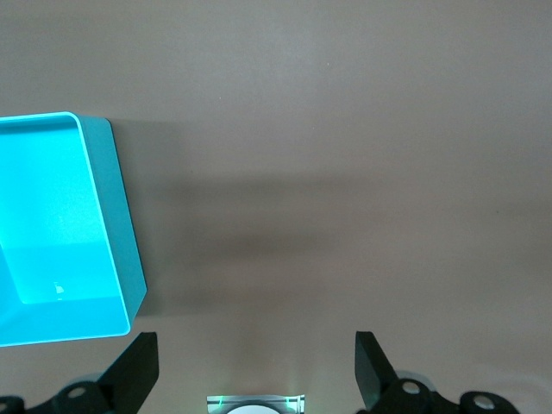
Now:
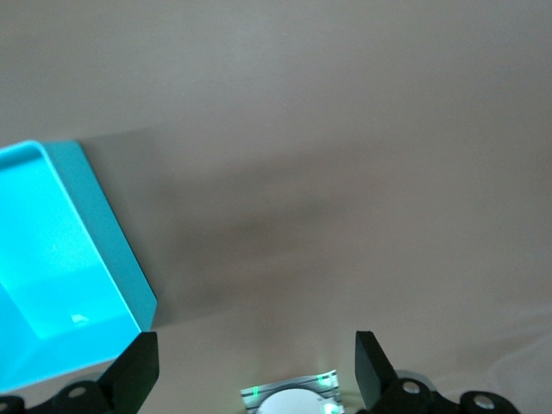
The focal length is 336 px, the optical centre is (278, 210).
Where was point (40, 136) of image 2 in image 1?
[75, 108]
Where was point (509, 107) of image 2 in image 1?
[520, 175]
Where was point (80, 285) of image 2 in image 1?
[76, 258]
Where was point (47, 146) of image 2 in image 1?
[81, 119]
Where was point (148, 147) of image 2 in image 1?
[175, 140]
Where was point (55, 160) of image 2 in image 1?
[86, 134]
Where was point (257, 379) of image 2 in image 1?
[226, 389]
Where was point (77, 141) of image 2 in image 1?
[108, 120]
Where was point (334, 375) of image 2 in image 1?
[302, 400]
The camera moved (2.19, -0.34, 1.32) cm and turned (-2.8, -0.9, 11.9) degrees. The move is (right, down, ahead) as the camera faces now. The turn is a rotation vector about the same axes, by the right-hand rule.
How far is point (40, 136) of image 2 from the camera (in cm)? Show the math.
In image 1: (75, 108)
Lens distortion: small
With the camera's turn undone = (75, 108) rotated by (2.8, 0.9, -11.9) degrees = (61, 135)
Shift in x = 61 − 40 = 21 px
Pixels from centre = 61 − 278 = -217 px
Depth = (focal length × move right − pixels from centre × move ahead) ÷ shift = (336 × 2.19 − (-217) × 1.32) ÷ 21 = (735.84 − (-286.44)) ÷ 21 = 1022.28 ÷ 21 = 48.7 cm
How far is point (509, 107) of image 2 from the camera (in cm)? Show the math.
In image 1: (520, 175)
Lens distortion: small
With the camera's turn undone = (520, 175) rotated by (2.8, 0.9, -11.9) degrees = (516, 107)
Shift in x = 516 − 509 = 7 px, too small to triangulate
Estimated depth ≈ 51.8 cm
